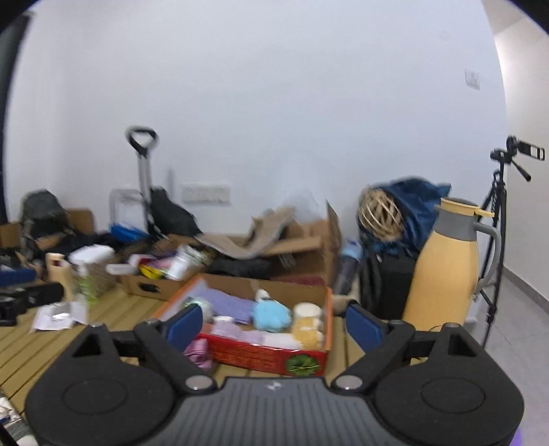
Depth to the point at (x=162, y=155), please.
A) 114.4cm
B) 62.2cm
A
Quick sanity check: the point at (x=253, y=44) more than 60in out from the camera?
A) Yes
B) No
B
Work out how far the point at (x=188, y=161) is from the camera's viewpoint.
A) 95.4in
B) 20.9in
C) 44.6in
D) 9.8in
C
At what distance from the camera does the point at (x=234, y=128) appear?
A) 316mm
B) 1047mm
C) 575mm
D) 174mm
B
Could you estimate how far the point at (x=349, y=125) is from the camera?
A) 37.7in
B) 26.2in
A
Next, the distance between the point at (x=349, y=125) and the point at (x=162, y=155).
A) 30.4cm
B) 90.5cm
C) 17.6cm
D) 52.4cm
B
